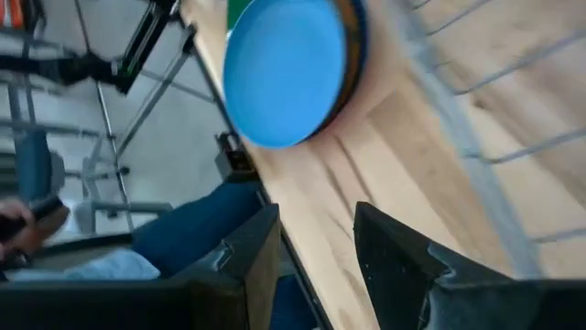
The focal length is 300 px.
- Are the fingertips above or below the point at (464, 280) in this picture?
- above
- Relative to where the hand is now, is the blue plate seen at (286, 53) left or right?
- left
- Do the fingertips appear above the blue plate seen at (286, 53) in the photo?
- no
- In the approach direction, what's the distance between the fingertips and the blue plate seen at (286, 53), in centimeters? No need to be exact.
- 31 centimeters
